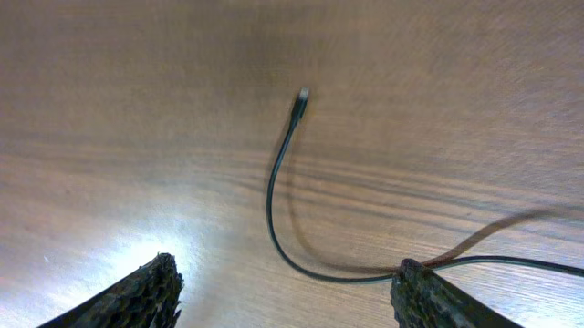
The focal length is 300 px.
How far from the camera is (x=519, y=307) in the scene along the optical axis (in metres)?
0.200

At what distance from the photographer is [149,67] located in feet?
1.005

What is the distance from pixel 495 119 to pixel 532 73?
3.6 centimetres

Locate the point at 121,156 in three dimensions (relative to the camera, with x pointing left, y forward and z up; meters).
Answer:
(0.185, 0.326, 0.008)

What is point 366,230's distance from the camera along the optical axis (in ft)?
0.769

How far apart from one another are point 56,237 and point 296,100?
0.361 metres

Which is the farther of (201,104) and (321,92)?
(201,104)

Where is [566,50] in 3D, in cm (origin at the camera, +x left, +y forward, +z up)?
(-17.4, 18.4, 7.1)

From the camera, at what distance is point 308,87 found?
0.805 feet

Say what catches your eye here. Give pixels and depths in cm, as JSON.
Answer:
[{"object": "charger", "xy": [298, 108], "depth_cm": 24.6}]

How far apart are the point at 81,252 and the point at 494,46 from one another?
0.463 m

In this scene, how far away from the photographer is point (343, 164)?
23.8cm

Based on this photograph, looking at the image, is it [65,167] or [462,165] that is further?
[65,167]

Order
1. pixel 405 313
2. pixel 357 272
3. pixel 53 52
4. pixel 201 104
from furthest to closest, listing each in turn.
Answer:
pixel 53 52 > pixel 201 104 > pixel 357 272 > pixel 405 313

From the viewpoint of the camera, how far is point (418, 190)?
219mm

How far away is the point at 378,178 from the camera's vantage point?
0.752 ft

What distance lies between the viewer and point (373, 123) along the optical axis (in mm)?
228

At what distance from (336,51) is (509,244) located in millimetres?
187
